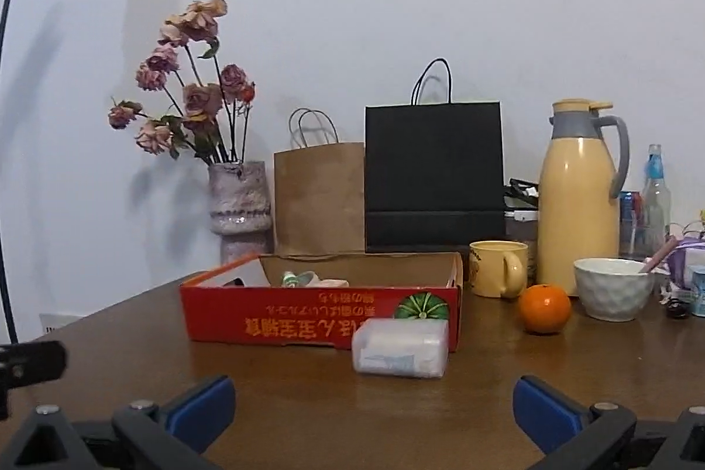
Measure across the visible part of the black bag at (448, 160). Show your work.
Real size ≈ 25.4 cm
Opposite edges: (364, 162), (502, 160)
Apparent size = √((502 - 364)² + (162 - 160)²) = 138 px
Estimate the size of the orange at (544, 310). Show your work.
Real size ≈ 5.9 cm
Opposite edges: (544, 284), (544, 335)
Apparent size = 335 - 284 = 51 px
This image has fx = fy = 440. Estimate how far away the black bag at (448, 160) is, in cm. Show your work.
Depth = focal length · real size / apparent size = 440 · 25.4 / 138 = 81.0 cm
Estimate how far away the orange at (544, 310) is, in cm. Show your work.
Depth = focal length · real size / apparent size = 440 · 5.9 / 51 = 50.9 cm
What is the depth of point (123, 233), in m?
1.054
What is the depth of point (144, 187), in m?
1.014
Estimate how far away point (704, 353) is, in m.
0.381
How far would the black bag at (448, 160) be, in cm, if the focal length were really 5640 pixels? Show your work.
Depth = focal length · real size / apparent size = 5640 · 25.4 / 138 = 1038.1 cm
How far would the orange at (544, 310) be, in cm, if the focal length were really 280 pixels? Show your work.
Depth = focal length · real size / apparent size = 280 · 5.9 / 51 = 32.4 cm
